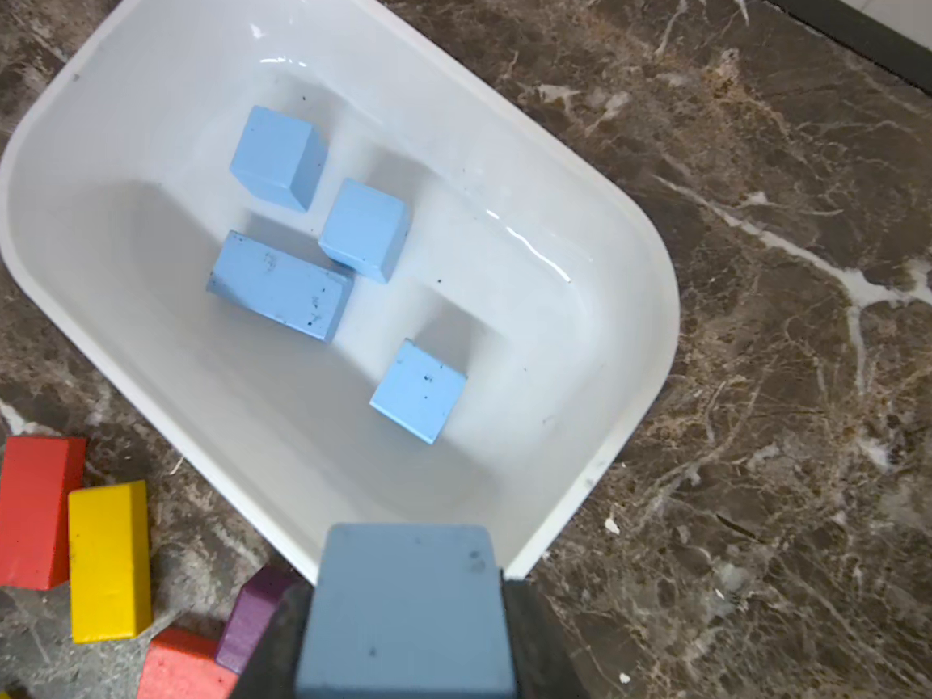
Q1. Need depth of the white tub @ (27, 159) from the camera. Measure in cm.
A1. approximately 21.8 cm

Q2. Grasp planning: width of the white tub @ (27, 159), in cm?
A2. approximately 16.4 cm

Q3. Measure longest side of the white tub @ (27, 159). Measure in cm.
A3. approximately 24.9 cm

